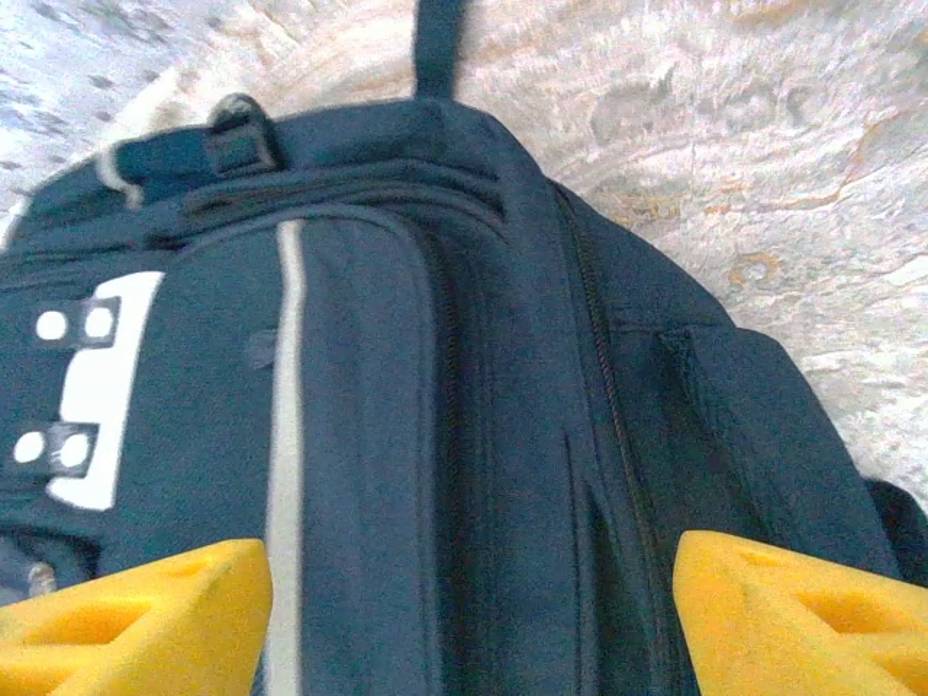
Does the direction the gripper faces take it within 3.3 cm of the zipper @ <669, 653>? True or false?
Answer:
False
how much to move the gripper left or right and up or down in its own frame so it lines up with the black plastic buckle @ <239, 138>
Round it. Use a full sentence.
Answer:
In the end effector's frame, pointing the fingers straight at the black plastic buckle @ <239, 138> calls for a shift of 10 cm left and 5 cm up.
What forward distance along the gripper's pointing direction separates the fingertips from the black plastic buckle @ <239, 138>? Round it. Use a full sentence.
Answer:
The approach-axis offset between the TCP and the black plastic buckle @ <239, 138> is 19 cm.
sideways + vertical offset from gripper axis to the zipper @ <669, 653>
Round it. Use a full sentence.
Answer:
The in-plane displacement from the gripper axis to the zipper @ <669, 653> amounts to 4 cm right and 4 cm down.
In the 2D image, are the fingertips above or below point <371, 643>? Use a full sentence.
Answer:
In the 2D image, the fingertips are above point <371, 643>.
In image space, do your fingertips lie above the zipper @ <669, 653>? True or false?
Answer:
True.
